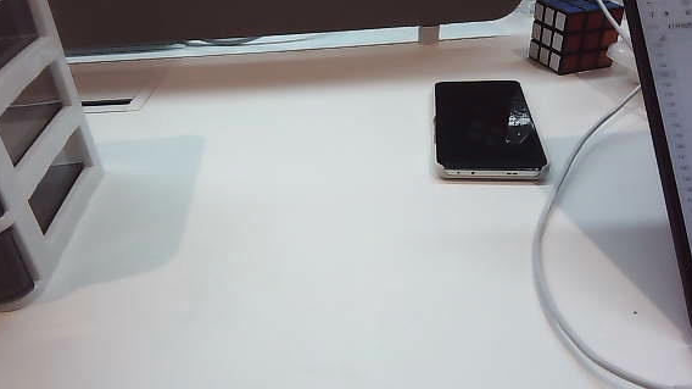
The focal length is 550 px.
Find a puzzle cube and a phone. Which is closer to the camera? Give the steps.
Puzzle cube: at (575, 31), depth: about 50.9 cm
Phone: at (486, 128), depth: about 43.4 cm
Comparison: 43.4 < 50.9
Closer: phone
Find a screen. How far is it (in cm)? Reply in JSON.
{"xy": [659, 79], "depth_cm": 27.9}
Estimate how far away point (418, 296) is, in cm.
30.2
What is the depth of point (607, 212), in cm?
34.9
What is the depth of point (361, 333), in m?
0.283
